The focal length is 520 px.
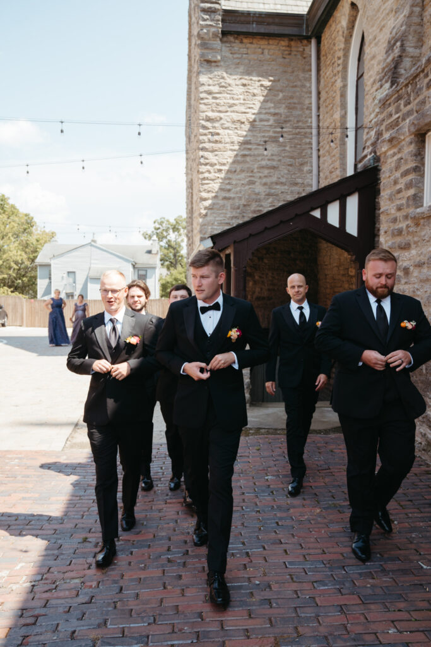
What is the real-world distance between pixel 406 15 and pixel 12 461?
8044 mm

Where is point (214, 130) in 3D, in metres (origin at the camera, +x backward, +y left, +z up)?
(-13.47, 0.03, 4.97)

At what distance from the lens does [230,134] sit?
13.5 m

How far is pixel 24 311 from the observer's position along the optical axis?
36844 mm

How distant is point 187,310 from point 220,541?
1549 mm

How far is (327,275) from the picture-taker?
13836 mm

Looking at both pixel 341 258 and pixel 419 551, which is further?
pixel 341 258

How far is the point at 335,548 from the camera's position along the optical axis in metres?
4.05

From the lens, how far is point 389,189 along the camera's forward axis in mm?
7258

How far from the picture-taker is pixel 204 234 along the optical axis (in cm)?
1345

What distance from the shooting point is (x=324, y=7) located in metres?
12.3

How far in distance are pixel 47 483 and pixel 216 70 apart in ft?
37.6

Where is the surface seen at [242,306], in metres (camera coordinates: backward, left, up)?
(-3.72, -0.19, 0.12)

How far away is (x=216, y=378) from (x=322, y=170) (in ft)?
36.4

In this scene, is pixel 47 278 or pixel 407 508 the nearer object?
pixel 407 508

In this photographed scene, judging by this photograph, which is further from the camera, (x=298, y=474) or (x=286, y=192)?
(x=286, y=192)

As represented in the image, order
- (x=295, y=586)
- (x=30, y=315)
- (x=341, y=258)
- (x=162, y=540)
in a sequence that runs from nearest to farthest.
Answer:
(x=295, y=586), (x=162, y=540), (x=341, y=258), (x=30, y=315)

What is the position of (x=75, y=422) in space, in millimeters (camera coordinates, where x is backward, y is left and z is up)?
(-8359, 2243, -1582)

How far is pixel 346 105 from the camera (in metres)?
12.2

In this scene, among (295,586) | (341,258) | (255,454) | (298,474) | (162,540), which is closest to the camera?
(295,586)

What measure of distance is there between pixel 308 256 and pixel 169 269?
168ft

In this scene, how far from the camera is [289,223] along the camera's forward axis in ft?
29.5

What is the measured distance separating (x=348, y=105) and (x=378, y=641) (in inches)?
462
